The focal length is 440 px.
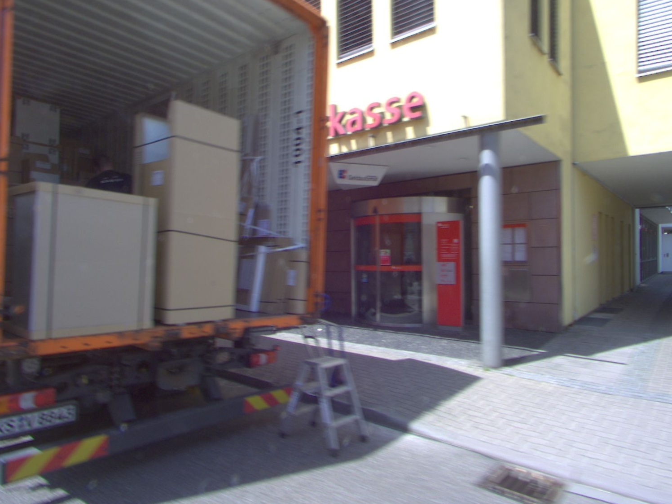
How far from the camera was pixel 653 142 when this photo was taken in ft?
25.4

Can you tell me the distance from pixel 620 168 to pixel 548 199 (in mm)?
2497

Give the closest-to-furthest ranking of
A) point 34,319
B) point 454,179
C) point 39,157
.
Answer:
point 34,319 < point 39,157 < point 454,179

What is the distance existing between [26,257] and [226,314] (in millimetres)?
1449

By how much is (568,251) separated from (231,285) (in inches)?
266

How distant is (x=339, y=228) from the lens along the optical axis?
11056 mm

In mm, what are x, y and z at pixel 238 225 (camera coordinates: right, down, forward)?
(-846, -219, 3875)

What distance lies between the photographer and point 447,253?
8277 millimetres

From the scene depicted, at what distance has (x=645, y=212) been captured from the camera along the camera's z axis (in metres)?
19.2

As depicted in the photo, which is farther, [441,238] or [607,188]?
[607,188]

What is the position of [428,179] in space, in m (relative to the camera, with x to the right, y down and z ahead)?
(2.02, -1.52, 9.57)

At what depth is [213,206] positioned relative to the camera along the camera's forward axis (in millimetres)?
3554

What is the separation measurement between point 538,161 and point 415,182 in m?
2.67

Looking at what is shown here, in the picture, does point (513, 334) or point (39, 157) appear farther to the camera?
point (513, 334)

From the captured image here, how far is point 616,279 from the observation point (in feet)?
41.6

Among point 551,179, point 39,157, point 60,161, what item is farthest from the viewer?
point 551,179

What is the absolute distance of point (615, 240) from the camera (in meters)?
12.7

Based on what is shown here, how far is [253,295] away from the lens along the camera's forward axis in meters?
4.45

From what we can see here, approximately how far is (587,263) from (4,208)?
10.1 meters

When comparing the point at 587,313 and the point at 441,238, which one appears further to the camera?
the point at 587,313

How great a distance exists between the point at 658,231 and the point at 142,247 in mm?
33141

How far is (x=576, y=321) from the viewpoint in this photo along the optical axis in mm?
8526

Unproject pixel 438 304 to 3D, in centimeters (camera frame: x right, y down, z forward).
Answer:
(197, 97, 836)
